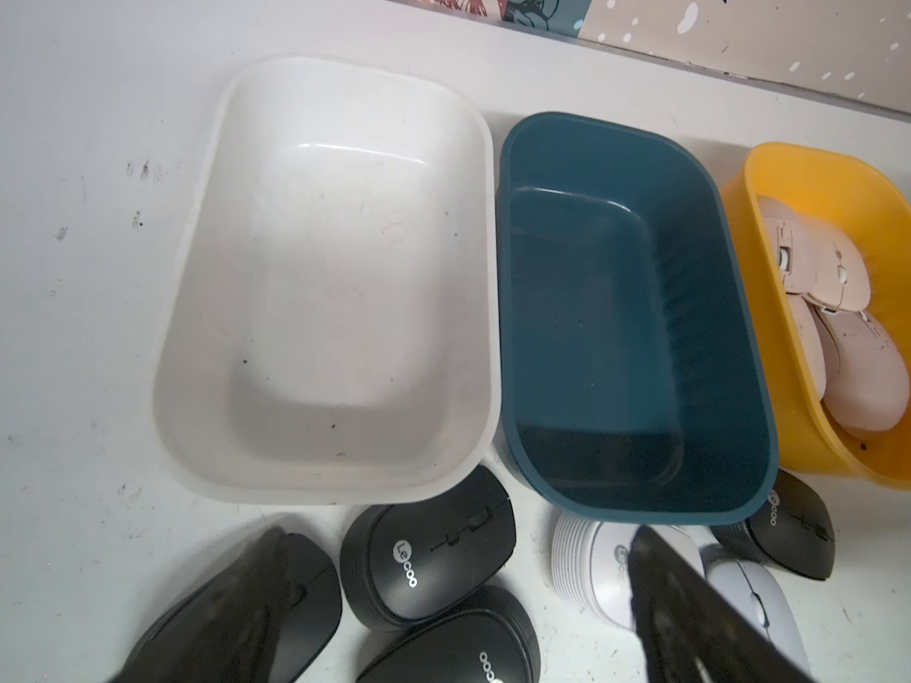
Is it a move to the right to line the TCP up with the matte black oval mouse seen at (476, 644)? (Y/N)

Y

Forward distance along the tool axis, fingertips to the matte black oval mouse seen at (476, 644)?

Approx. 45mm

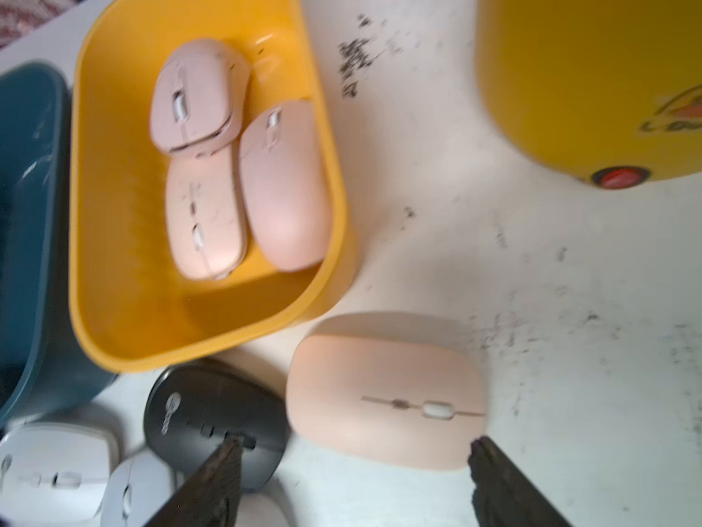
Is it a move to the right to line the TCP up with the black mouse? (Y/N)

N

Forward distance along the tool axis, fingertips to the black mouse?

Approx. 71mm

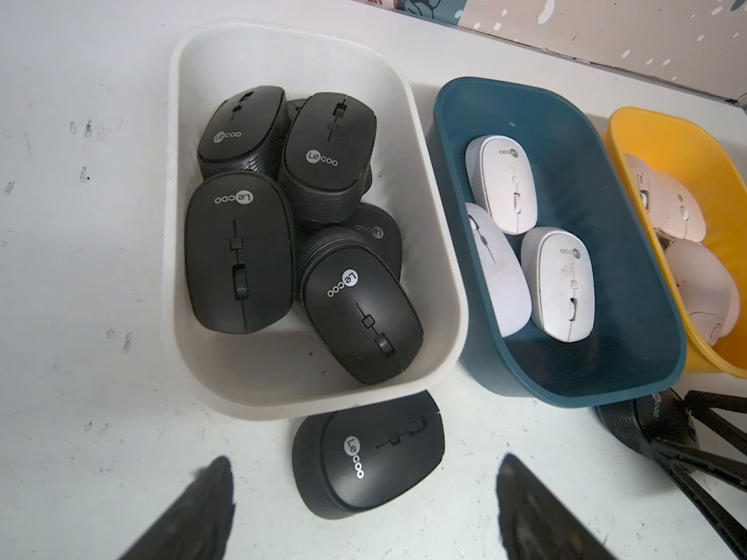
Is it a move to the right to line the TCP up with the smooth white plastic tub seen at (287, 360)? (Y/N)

N

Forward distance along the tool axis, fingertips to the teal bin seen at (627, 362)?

Approx. 142mm

